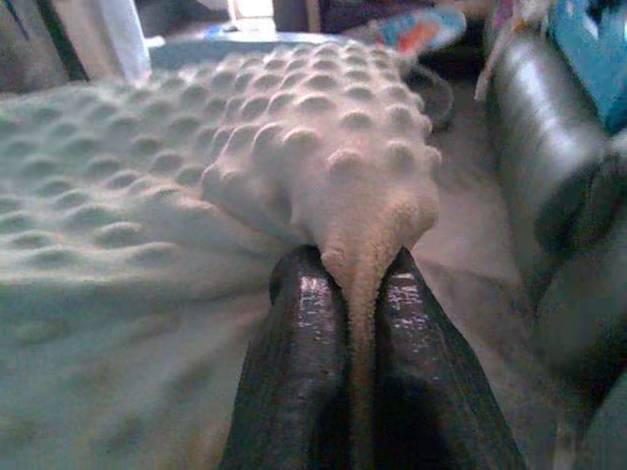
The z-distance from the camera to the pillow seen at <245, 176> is 105 mm.
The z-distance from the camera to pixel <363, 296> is 67 mm.
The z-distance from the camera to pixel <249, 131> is 118 mm.
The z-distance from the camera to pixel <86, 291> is 89 mm.
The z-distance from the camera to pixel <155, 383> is 83 mm.
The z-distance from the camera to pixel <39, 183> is 134 mm.
